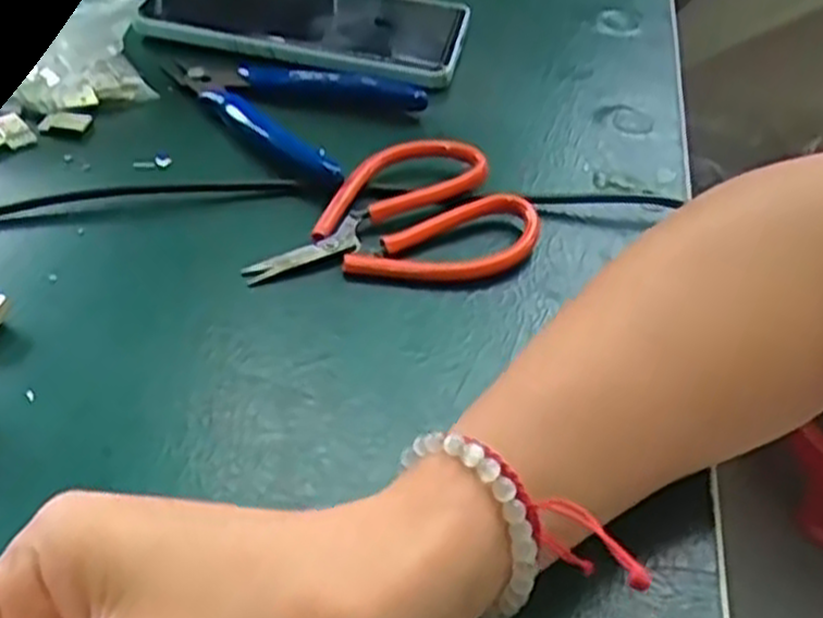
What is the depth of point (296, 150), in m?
0.402
